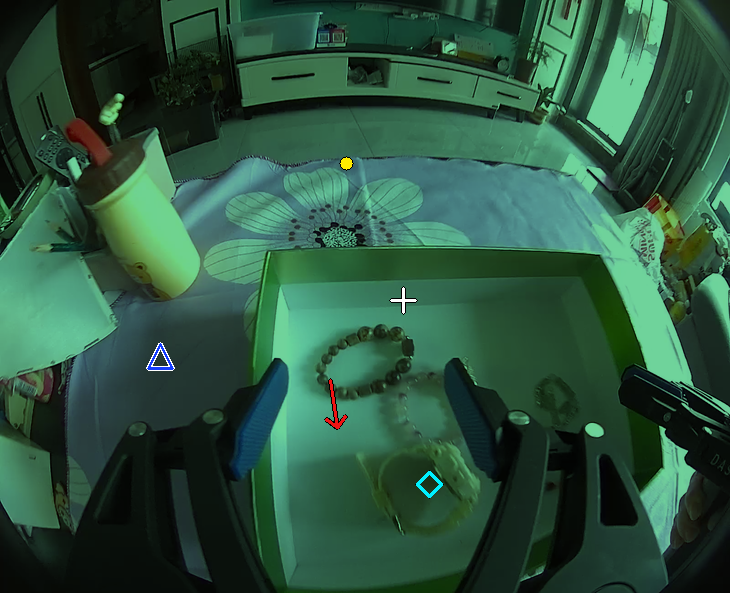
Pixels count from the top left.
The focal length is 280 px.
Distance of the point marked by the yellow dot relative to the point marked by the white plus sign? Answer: Approx. 21.3 cm
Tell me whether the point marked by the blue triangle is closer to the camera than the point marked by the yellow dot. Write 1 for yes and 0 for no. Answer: 1
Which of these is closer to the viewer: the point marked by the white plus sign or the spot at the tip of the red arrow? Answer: The spot at the tip of the red arrow
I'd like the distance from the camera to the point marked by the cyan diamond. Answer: Approx. 15.2 cm
